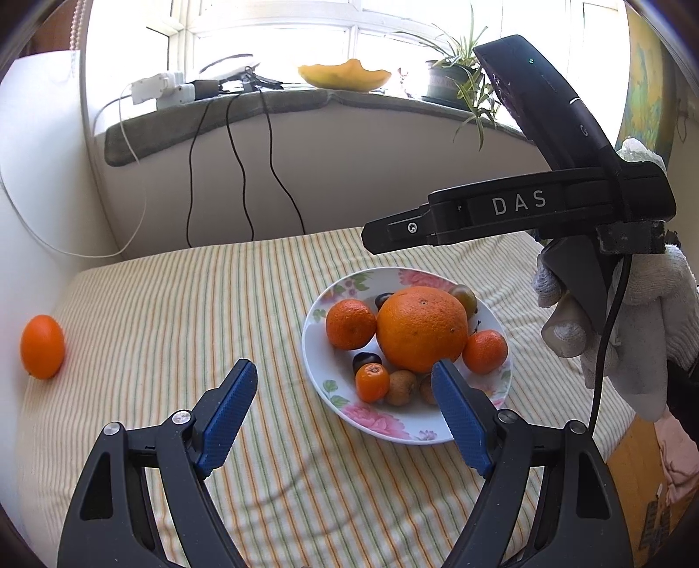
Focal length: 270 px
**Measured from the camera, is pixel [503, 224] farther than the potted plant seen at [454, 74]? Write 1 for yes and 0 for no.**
0

